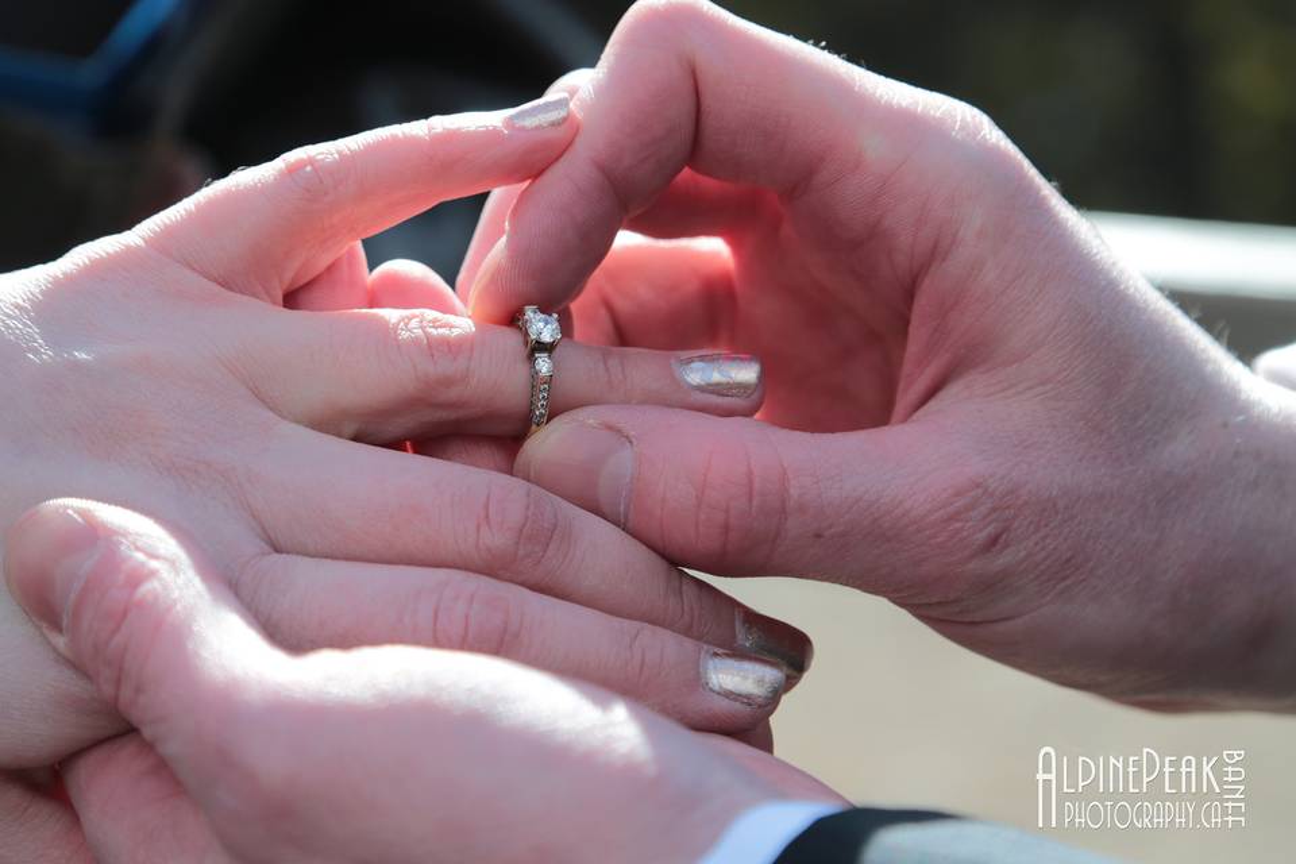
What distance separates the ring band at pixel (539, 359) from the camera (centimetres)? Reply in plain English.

The ring band at pixel (539, 359) appears at a camera distance of 32.3 cm.

